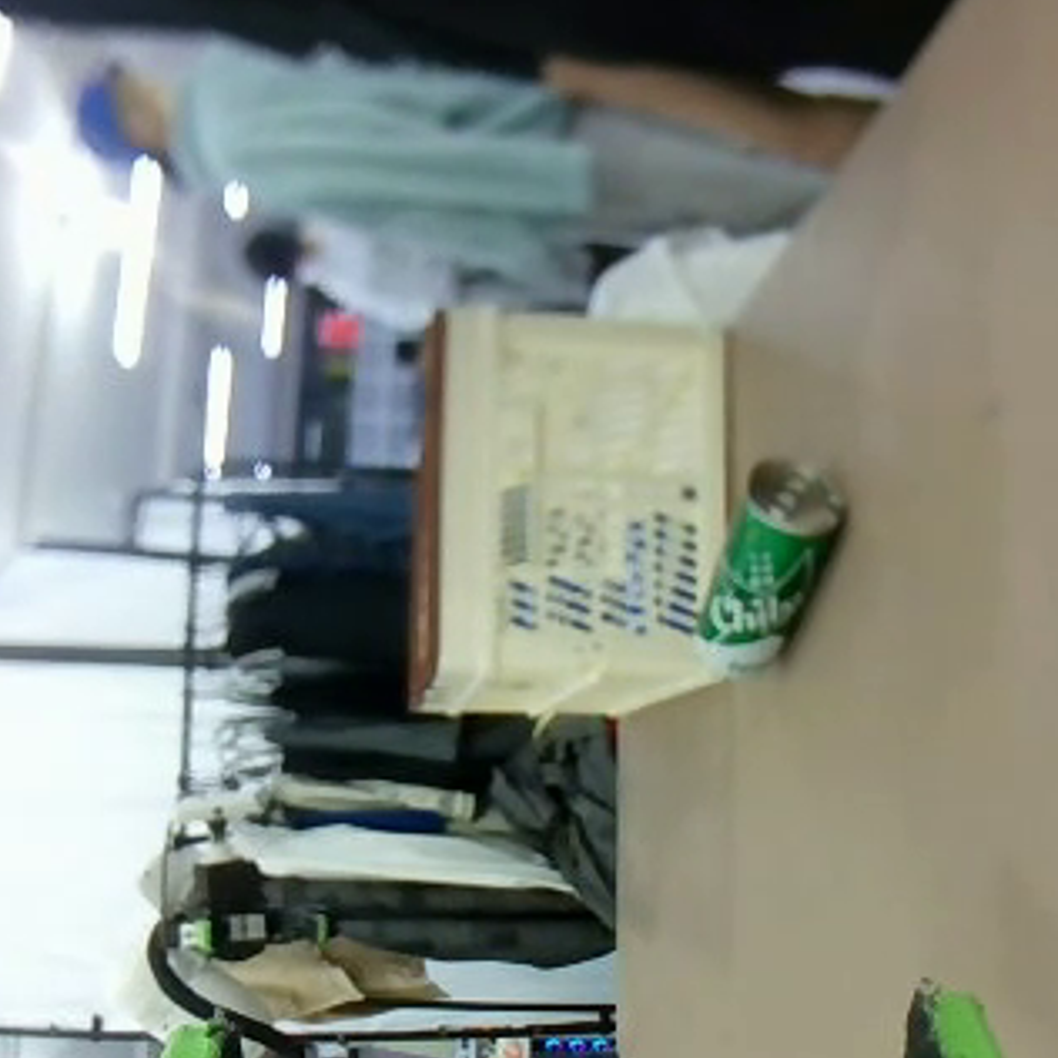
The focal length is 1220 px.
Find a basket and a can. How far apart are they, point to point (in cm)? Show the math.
Basket: at (574, 470), depth ≈ 81.1 cm
Can: at (781, 544), depth ≈ 61.6 cm
Offset in the image plane ≈ 12.1 cm
Depth offset = 81.1 − 61.6 = 19.5 cm
Total distance = √(offset in the image plane² + depth offset²) = √(12.1² + 19.5²) = 22.9 cm
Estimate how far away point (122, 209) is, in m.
4.469
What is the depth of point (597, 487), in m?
0.814
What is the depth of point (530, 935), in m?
2.043
